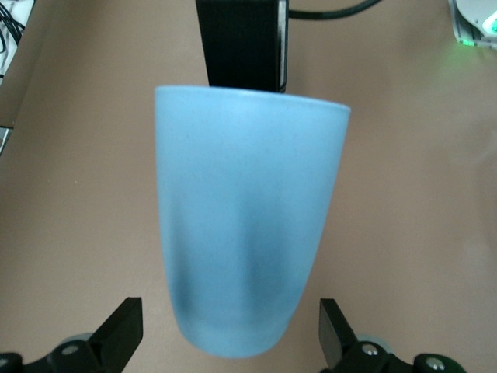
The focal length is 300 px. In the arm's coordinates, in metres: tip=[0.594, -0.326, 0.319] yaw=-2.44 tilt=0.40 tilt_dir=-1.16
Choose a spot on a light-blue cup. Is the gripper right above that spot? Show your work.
Light-blue cup: at (249, 158)
Where the gripper would land: (232, 303)
Offset right in the image ≈ 0.005 m
Offset up in the image ≈ 0.063 m
Image right, in the arm's axes = (cos(yaw), sin(yaw)) = (cos(-2.44), sin(-2.44)) = (-0.764, -0.645)
Image up, in the arm's axes = (-sin(yaw), cos(yaw)) = (0.645, -0.764)
Move = offset right · image right + offset up · image up = 0.005 · (-0.764, -0.645) + 0.063 · (0.645, -0.764) = (0.037, -0.051) m
Goal = tip + move = (0.594, -0.326) + (0.037, -0.051) = (0.631, -0.377) m
Length of the move = √(0.037² + (-0.051)²) = 0.063 m
Lined up (within 0.02 m)? 0.063 ≥ 0.02, so no
